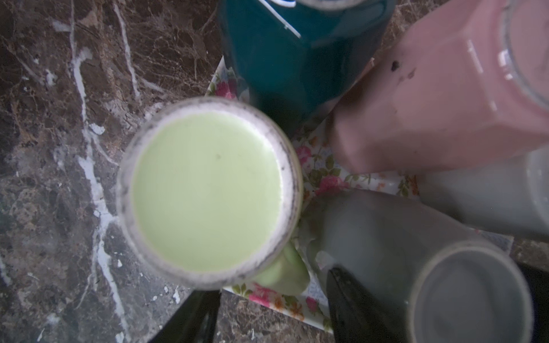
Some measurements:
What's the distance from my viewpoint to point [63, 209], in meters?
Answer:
0.154 m
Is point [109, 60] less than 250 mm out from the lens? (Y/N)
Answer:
Y
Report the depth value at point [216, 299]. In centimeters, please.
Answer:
8.9 cm
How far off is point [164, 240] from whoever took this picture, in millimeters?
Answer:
60 mm
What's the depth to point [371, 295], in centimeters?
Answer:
7.7 cm
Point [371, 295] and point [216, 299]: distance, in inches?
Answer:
2.6 in
